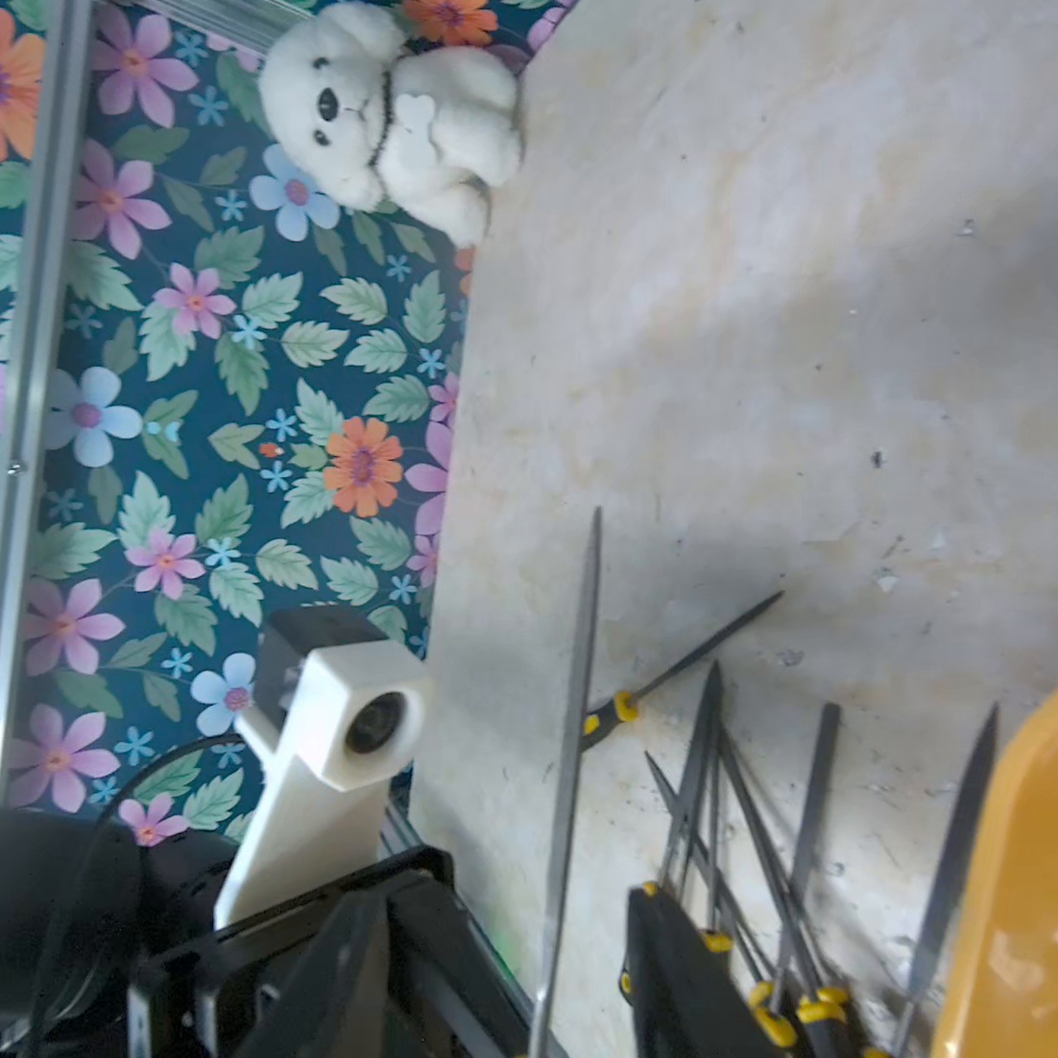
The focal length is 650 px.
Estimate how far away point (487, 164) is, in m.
0.584
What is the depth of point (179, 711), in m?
0.663
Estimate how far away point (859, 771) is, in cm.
25.0
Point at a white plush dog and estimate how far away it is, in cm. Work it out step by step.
Location: (392, 126)
Edge pixels: (263, 66), (516, 169)
Size in the image = √((516 − 263)² + (169 − 66)²) = 273 px
Real size ≈ 22.4 cm
Depth = focal length × real size / size in the image = 650 × 22.4 / 273 = 53.3 cm
